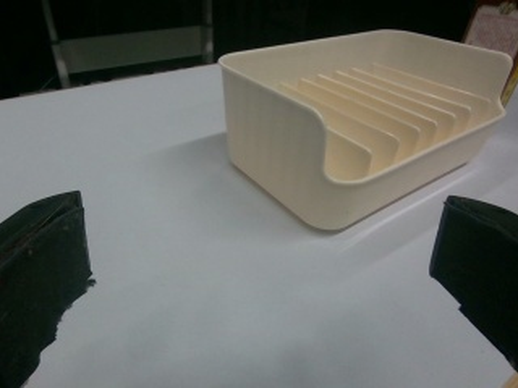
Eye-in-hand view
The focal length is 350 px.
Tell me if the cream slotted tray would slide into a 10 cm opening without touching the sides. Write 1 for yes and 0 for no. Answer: 0
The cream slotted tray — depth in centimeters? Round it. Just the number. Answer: 28
